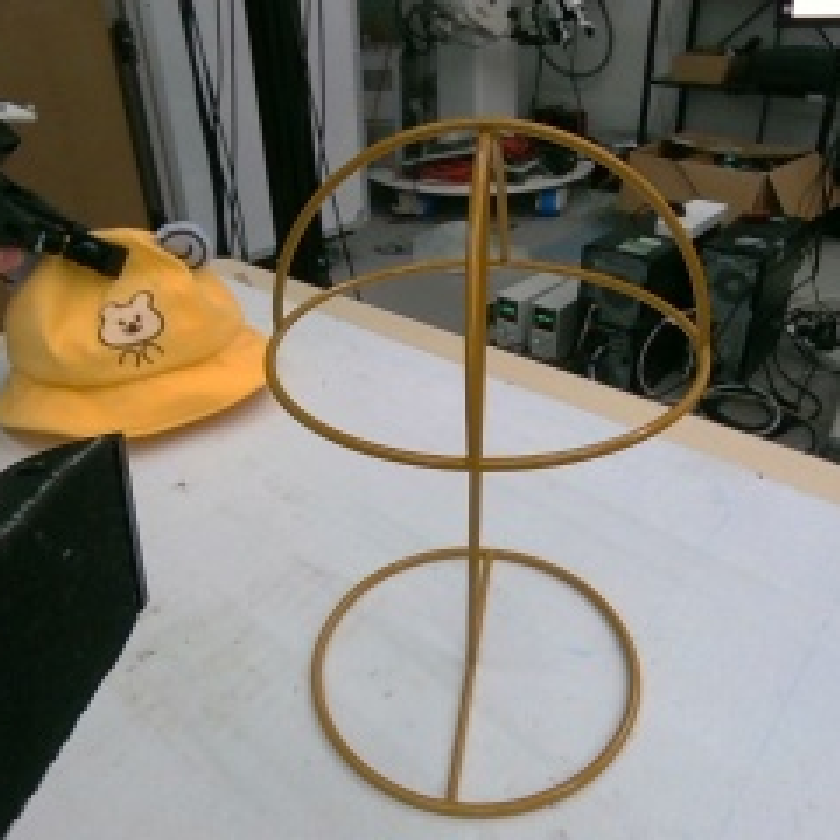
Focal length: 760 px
Move the brim, not the camera: which way, horizontally, gets it centred in the image?
=> right
width of the yellow fabric near (134, 348) more than 41cm? (yes/no)
=> no
which direction does the yellow fabric near (134, 348) have to move sideways to be centered in the pic?
=> right
